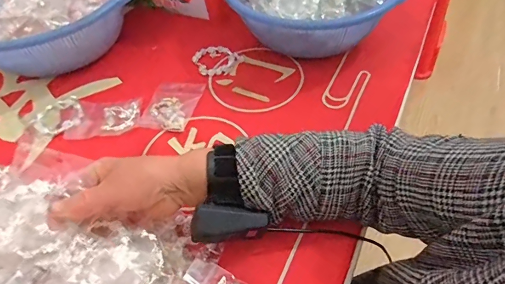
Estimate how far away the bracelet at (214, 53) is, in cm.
56.4
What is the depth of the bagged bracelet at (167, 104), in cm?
50.6
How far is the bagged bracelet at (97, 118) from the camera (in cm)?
48.6
